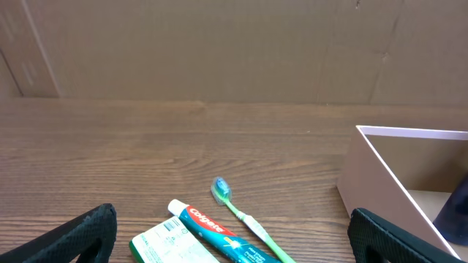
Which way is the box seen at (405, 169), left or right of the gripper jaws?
right
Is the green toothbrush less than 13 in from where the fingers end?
yes
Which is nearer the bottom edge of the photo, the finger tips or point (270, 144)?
the finger tips
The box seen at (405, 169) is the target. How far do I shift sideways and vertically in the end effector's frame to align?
9.6 in right and 4.8 in down
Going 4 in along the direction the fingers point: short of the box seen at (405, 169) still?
yes
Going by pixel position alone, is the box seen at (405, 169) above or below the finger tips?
above
